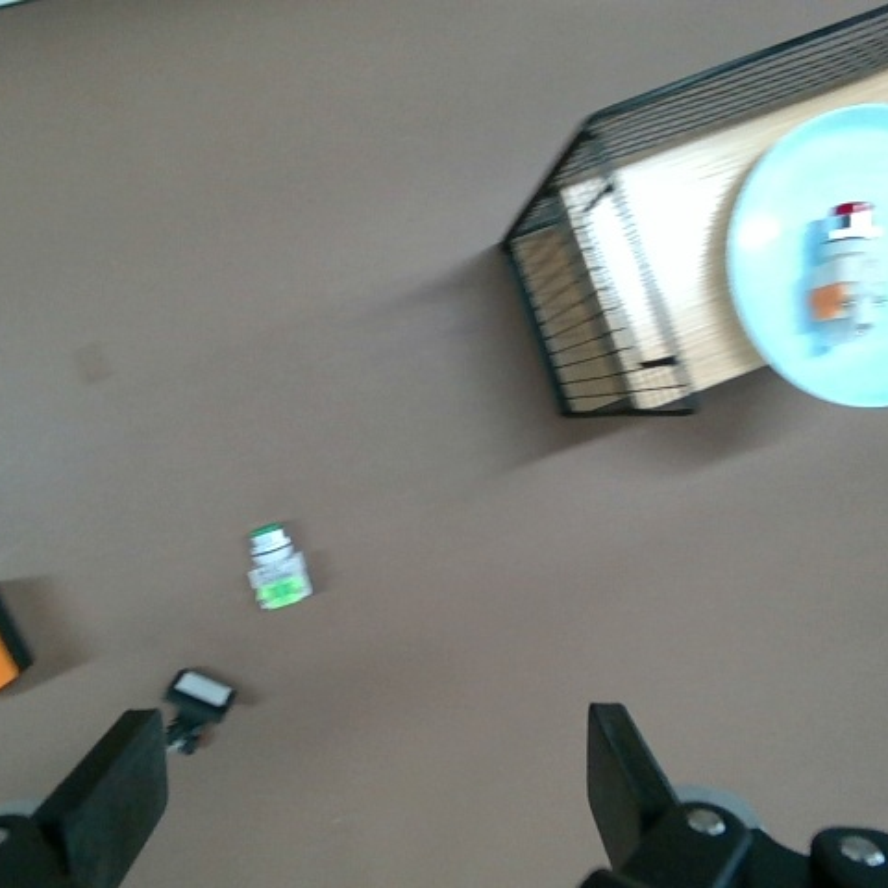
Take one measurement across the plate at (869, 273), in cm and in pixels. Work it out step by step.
Real size ≈ 18.2 cm
Edge pixels: (869, 106), (869, 406)
Size in pixels = 406 - 106 = 300 px
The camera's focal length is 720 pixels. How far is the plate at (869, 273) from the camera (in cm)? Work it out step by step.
Distance = focal length · real size / size in pixels = 720 · 18.2 / 300 = 43.7 cm
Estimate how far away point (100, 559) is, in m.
0.583
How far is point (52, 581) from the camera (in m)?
0.580
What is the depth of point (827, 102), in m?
0.440
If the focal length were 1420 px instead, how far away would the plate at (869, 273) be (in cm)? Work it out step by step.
Distance = focal length · real size / size in pixels = 1420 · 18.2 / 300 = 86.1 cm
